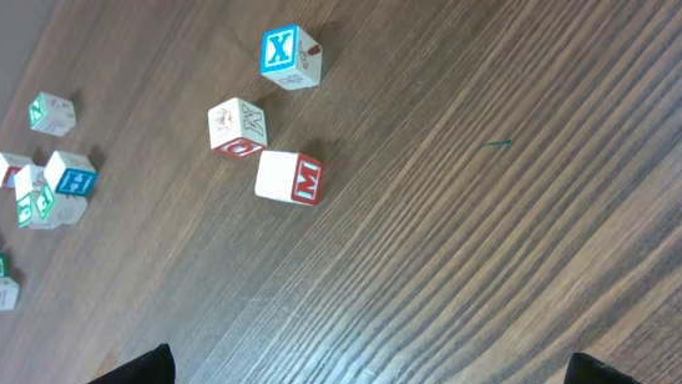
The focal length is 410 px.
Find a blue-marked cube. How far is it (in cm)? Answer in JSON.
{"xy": [291, 62], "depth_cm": 26.0}
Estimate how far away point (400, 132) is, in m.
0.253
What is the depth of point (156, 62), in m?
0.376
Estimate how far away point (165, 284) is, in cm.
34.2
